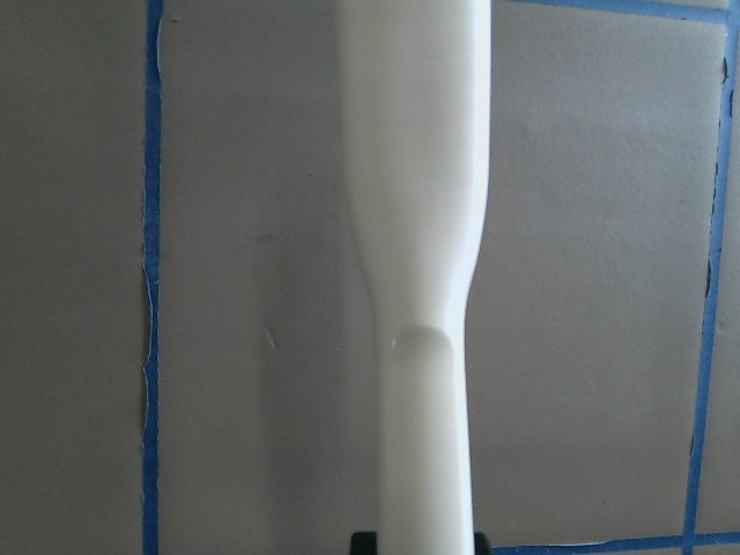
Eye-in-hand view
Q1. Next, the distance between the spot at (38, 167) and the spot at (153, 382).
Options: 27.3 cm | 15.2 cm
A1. 15.2 cm

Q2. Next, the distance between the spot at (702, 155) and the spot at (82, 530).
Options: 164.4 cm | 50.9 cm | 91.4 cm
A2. 50.9 cm

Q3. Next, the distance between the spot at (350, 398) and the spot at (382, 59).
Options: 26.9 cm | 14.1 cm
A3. 26.9 cm

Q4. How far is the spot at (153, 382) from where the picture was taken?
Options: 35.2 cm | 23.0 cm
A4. 35.2 cm

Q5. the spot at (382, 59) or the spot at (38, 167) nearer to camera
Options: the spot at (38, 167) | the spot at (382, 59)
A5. the spot at (382, 59)

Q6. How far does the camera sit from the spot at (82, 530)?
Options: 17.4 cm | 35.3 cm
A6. 35.3 cm

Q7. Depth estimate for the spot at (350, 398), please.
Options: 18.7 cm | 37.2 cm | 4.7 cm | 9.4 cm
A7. 37.2 cm

